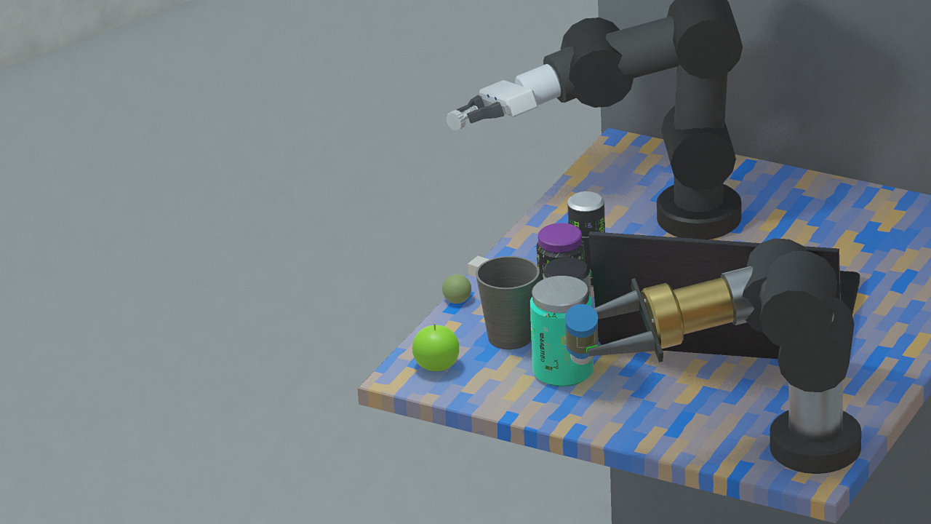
Question: I need the actual distance from the bottle at pixel (580, 332) to the bolt at pixel (458, 118), not the on-screen one.
A: 0.58 meters
B: 0.89 meters
Answer: A

Question: I need the actual distance from the spot at (524, 345) to the ball at pixel (457, 288), not the on-screen one.
A: 0.15 meters
B: 0.27 meters
Answer: A

Question: I need the actual distance from the spot at (473, 450) to the spot at (436, 502), not the on-screen one.
A: 0.38 meters
B: 0.17 meters
Answer: B

